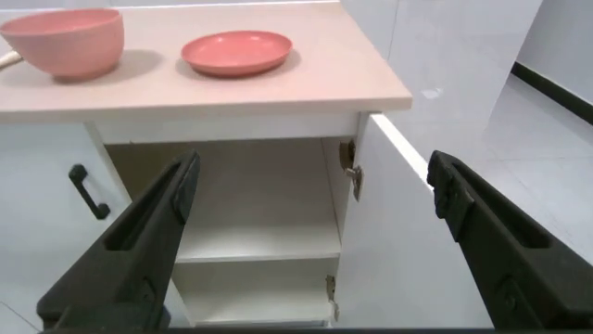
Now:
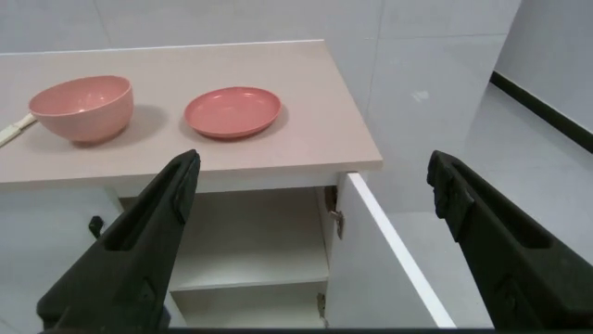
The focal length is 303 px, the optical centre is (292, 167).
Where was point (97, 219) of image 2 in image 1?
[80, 168]
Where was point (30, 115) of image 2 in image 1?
[10, 52]
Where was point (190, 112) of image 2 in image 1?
[188, 52]
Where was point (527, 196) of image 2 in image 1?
[550, 185]
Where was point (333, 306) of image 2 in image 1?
[343, 289]
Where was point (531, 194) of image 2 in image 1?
[554, 183]
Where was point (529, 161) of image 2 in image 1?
[552, 150]
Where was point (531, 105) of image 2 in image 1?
[553, 93]
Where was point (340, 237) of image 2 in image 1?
[357, 199]
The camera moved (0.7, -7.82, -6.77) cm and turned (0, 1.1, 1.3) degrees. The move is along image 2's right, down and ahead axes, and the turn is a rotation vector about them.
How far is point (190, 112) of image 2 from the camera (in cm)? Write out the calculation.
Match in image 1: (188, 52)
Lens distortion: small
Corrected for the turn = (188, 52) rotated by (0, -1.1, -1.3) degrees = (179, 54)
Shift in y = 54 - 112 = -58 px
Pixels from centre = 54 - 167 = -113 px
Depth = (focal length * move down - pixels from centre * move ahead) / shift = (303 * (-7.82) - (-113) * (-6.77)) / (-58) = (-2369.46 - 765.01) / (-58) = -3134.47 / (-58) = 54.0 cm
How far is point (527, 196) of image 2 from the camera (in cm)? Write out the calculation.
Match in image 1: (550, 185)
Lens distortion: small
Corrected for the turn = (550, 185) rotated by (0, -1.1, -1.3) degrees = (540, 179)
Shift in y = 179 - 196 = -17 px
Pixels from centre = 179 - 167 = 12 px
Depth = (focal length * move down - pixels from centre * move ahead) / shift = (303 * (-7.82) - 12 * (-6.77)) / (-17) = (-2369.46 - (-81.24)) / (-17) = -2288.22 / (-17) = 134.6 cm
